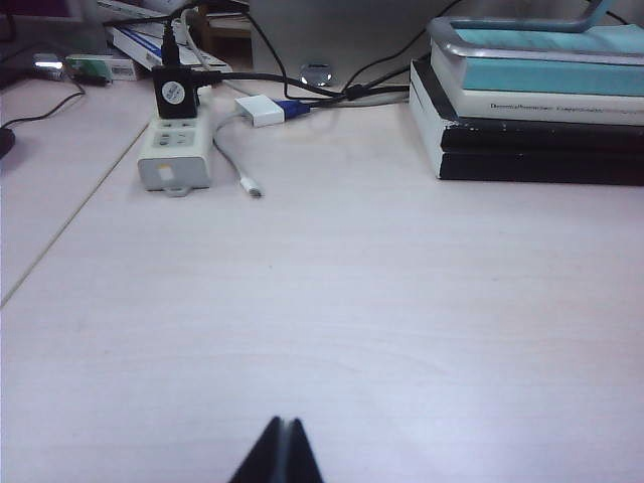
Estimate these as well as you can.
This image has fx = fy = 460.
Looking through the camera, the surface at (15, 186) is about 40.6 centimeters away.
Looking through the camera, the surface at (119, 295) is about 30.2 centimeters away.
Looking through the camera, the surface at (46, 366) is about 25.4 centimeters away.
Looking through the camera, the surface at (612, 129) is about 43.5 centimeters away.
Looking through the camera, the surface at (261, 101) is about 55.5 centimeters away.
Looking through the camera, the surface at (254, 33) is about 62.8 centimeters away.
